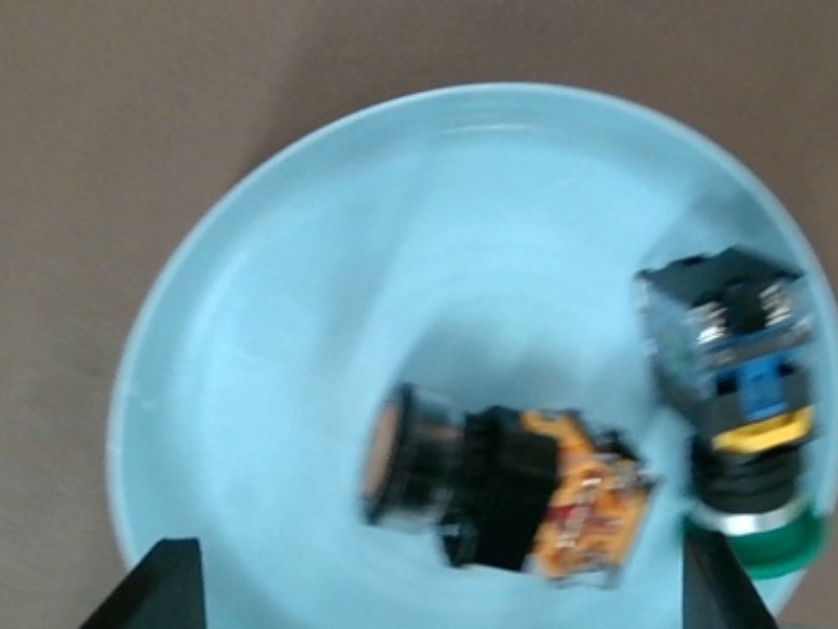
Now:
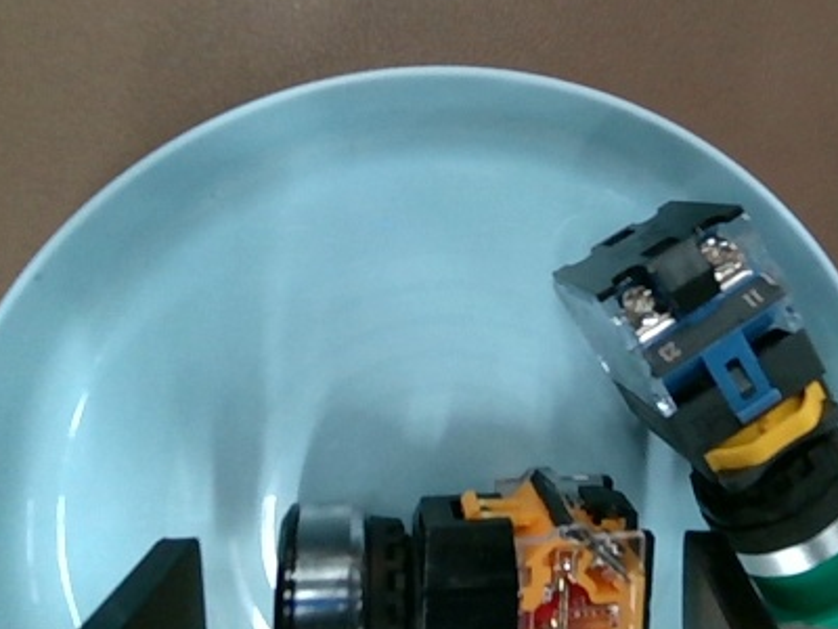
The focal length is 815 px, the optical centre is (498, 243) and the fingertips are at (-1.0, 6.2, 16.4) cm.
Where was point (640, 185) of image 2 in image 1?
[718, 223]
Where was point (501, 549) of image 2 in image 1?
[551, 458]
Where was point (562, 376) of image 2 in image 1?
[615, 344]
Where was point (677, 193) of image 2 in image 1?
[746, 238]
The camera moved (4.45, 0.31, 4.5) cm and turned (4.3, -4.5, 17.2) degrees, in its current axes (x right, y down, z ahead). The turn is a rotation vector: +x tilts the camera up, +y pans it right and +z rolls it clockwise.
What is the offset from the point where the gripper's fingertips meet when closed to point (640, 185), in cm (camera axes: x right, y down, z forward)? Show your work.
Match in image 1: (718, 223)
Lens distortion: small
Without the rotation = (718, 223) rotated by (-4.3, 4.5, -17.2) degrees = (780, 208)
Parallax in x = 780 − 640 = 140 px
Pixels from centre = 780 − 498 = 282 px
Depth = (focal length × move right − pixels from centre × move ahead) ÷ parallax = (815 × 4.45 − 282 × 4.5) ÷ 140 = (3626.75 − 1269) ÷ 140 = 2357.75 ÷ 140 = 16.8 cm
Right of the camera = (x − centre x) × depth ÷ focal length = (640 − 498) × 16.8 ÷ 815 = 2.9 cm
Down from the camera = (y − centre y) × depth ÷ focal length = (185 − 243) × 16.8 ÷ 815 = -1.2 cm
From the fingertips = (right, down, depth) − fingertips = (2.9, -1.2, 16.8) − (-1.0, 6.2, 16.4) = (3.9, -7.4, 0.4) cm
Between the fingers? no
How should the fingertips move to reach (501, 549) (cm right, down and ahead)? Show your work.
Match in image 1: (551, 458)
Lens distortion: small
Without the rotation = (551, 458) rotated by (-4.3, 4.5, -17.2) degrees = (690, 491)
Parallax in x = 690 − 501 = 189 px
Pixels from centre = 690 − 498 = 192 px
Depth = (focal length × move right − pixels from centre × move ahead) ÷ parallax = (815 × 4.45 − 192 × 4.5) ÷ 189 = (3626.75 − 864) ÷ 189 = 2762.75 ÷ 189 = 14.6 cm
Right of the camera = (x − centre x) × depth ÷ focal length = (501 − 498) × 14.6 ÷ 815 = 0.1 cm
Down from the camera = (y − centre y) × depth ÷ focal length = (549 − 243) × 14.6 ÷ 815 = 5.5 cm
From the fingertips = (right, down, depth) − fingertips = (0.1, 5.5, 14.6) − (-1.0, 6.2, 16.4) = (1.1, -0.7, -1.8) cm
Between the fingers? yes
